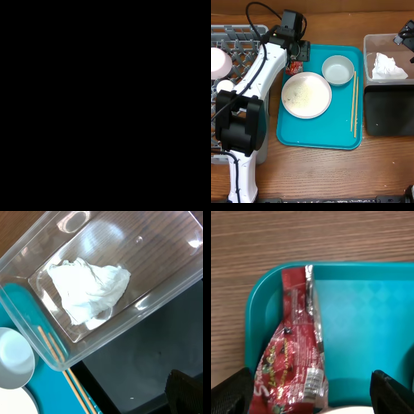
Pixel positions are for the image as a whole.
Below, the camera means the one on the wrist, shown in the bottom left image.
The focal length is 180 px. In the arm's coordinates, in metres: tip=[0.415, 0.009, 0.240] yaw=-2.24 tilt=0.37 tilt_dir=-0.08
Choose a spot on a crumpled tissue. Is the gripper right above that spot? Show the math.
Crumpled tissue: pixel (88, 290)
Where the gripper would land: (107, 315)
Error right in the picture ≈ -0.030 m
Error up in the picture ≈ 0.045 m
Picture right, in the arm's axes = (cos(yaw), sin(yaw)) = (cos(-2.24), sin(-2.24)) = (-0.620, -0.784)
Picture up, in the arm's axes = (-sin(yaw), cos(yaw)) = (0.784, -0.620)
Move = error right * picture right + error up * picture up = -0.030 * (-0.620, -0.784) + 0.045 * (0.784, -0.620) = (0.054, -0.004) m
Target = tip + move = (0.415, 0.009) + (0.054, -0.004) = (0.469, 0.005) m
Distance to move = sqrt(0.054^2 + (-0.004)^2) = 0.054 m
Lined up (within 0.02 m)? 0.054 >= 0.02, so no
